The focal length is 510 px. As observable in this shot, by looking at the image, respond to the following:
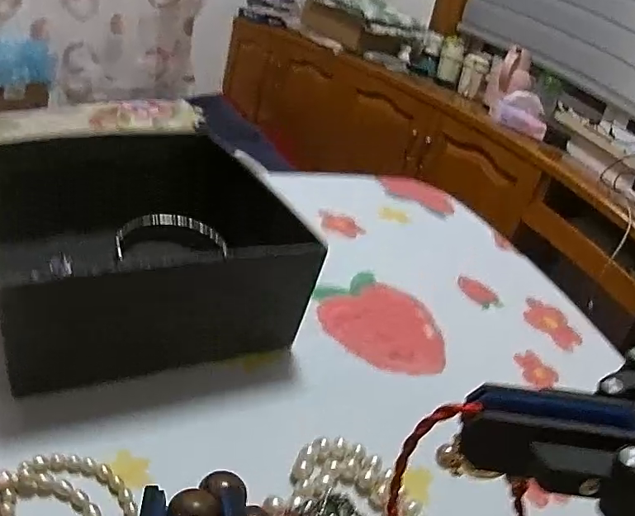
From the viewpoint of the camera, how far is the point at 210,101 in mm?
1482

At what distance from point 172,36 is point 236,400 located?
211.3 centimetres

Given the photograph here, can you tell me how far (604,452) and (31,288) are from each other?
0.571 feet

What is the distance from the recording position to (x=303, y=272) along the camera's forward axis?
20.7cm

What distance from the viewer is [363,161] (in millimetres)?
1704

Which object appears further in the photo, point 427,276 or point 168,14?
point 168,14

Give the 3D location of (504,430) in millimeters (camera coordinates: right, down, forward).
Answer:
(53, 43, 127)

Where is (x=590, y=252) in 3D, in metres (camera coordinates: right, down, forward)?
(0.689, -0.053, 1.147)

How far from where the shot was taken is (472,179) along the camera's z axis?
55.08 inches

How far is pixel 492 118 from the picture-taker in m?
1.443

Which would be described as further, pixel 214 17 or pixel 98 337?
pixel 214 17

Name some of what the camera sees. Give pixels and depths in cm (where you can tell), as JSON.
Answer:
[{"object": "black open box", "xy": [146, 277], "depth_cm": 16.4}, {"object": "silver bangle", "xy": [168, 223]}]

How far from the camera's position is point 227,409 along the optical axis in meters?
0.192

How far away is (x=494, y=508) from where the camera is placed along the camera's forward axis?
0.637 ft

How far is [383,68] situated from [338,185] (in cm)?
135.4

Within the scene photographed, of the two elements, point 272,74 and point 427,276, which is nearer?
point 427,276

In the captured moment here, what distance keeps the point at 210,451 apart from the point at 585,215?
1.393m

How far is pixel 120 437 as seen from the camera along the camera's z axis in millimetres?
164
